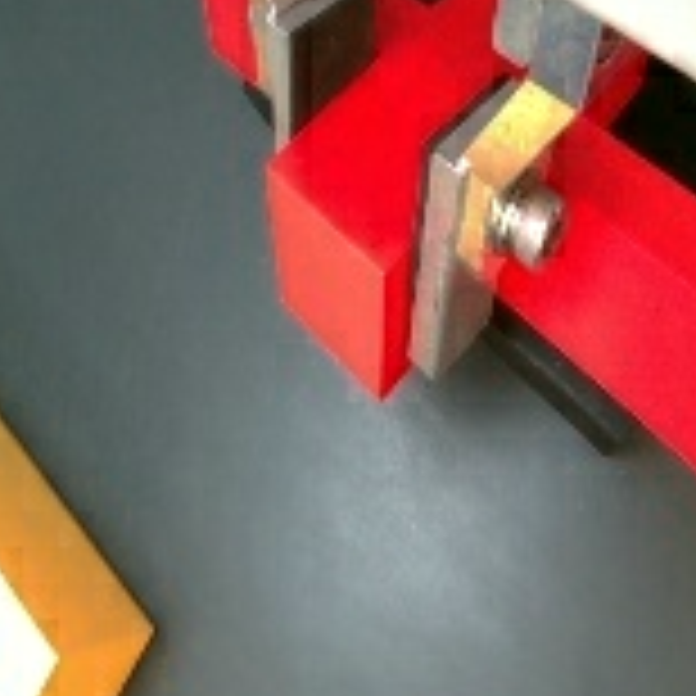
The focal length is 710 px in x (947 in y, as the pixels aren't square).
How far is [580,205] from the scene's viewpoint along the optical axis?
0.451 feet

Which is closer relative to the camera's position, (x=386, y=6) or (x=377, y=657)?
(x=386, y=6)

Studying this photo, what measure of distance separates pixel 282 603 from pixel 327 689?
25 millimetres

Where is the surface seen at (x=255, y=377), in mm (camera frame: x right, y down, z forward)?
(-31, 8, 238)

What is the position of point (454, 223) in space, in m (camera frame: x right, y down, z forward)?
(0.018, -0.016, 0.122)

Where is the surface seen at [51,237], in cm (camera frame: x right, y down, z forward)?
(-11.3, -3.1, 26.9)

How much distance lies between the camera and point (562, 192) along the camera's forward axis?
0.457ft

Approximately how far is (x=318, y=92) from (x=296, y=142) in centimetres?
1.2

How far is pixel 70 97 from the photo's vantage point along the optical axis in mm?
274

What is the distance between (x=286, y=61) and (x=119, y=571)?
0.159m

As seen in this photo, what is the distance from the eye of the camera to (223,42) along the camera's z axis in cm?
20.1

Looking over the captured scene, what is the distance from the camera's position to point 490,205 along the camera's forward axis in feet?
0.388

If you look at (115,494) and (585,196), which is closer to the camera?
(585,196)

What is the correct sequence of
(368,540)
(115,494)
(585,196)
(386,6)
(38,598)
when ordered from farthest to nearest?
1. (115,494)
2. (368,540)
3. (38,598)
4. (386,6)
5. (585,196)

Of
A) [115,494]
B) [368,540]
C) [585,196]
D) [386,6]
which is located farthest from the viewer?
[115,494]

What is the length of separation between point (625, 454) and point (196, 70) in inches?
6.92

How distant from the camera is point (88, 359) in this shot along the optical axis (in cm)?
25.8

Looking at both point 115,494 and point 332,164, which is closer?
point 332,164

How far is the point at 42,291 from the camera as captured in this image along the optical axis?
267 mm

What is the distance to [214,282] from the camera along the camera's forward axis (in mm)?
247

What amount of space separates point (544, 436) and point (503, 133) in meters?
0.107

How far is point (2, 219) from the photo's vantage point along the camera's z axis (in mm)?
276
